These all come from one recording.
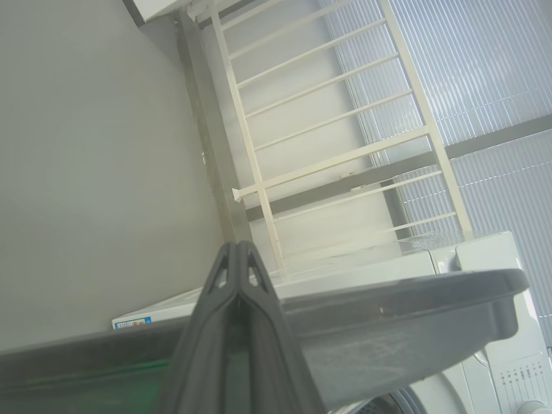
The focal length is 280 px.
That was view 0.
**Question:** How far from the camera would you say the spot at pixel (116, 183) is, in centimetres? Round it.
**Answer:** Roughly 74 cm.

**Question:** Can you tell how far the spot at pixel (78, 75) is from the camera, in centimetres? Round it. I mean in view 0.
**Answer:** About 72 cm.

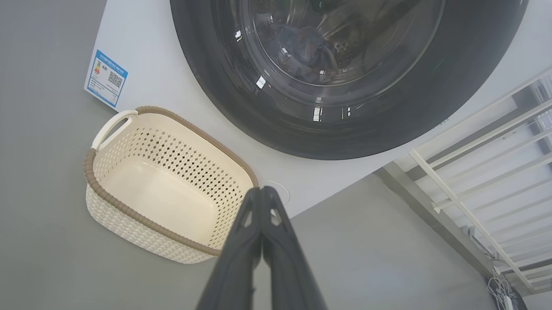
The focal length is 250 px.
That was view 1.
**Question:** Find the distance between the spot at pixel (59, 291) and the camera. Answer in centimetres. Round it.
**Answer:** Depth: 33 cm.

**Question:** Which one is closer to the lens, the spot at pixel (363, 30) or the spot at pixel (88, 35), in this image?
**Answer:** It looks like the spot at pixel (363, 30) is nearer.

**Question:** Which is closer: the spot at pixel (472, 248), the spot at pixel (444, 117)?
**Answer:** That would be the spot at pixel (444, 117).

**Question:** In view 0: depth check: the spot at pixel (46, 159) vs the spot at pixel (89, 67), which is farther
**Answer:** The spot at pixel (89, 67) is deeper.

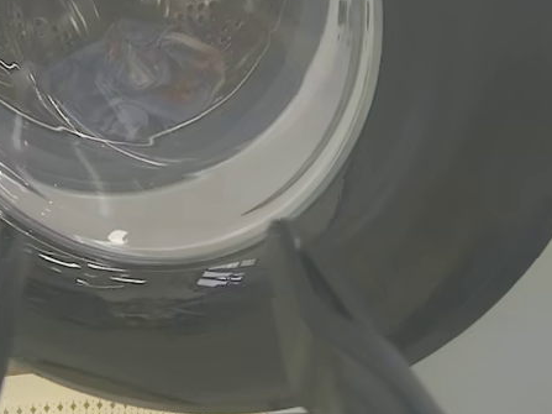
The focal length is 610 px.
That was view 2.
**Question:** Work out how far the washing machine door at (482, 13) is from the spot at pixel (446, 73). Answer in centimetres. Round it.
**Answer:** Estimated: 3 cm.

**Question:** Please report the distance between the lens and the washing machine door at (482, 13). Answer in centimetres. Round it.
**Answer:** 27 cm or so.

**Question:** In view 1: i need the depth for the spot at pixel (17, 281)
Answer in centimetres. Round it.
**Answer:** Estimated at 30 cm.

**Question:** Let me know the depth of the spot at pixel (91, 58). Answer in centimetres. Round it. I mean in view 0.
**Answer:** Roughly 80 cm.

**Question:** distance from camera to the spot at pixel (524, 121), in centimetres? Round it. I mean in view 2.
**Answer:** The depth is 28 cm.

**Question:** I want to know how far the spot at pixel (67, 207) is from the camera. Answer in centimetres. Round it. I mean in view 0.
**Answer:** I'd estimate 58 cm.

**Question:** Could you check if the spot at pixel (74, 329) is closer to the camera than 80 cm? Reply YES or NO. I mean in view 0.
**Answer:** YES

